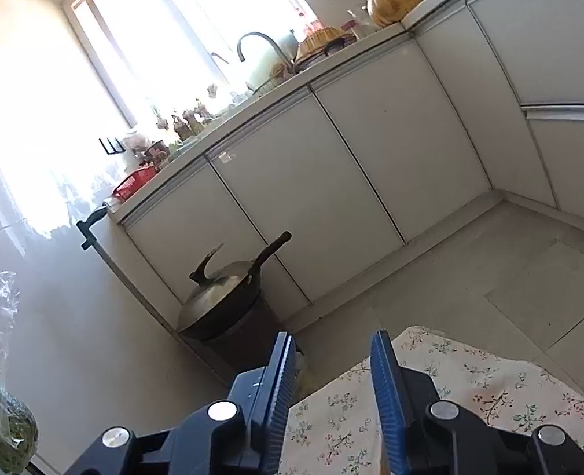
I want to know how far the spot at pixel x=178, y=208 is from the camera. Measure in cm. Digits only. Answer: 117.7
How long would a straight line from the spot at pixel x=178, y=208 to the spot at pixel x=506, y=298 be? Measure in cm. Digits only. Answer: 105.0
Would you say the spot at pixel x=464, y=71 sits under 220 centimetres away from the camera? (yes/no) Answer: Yes.
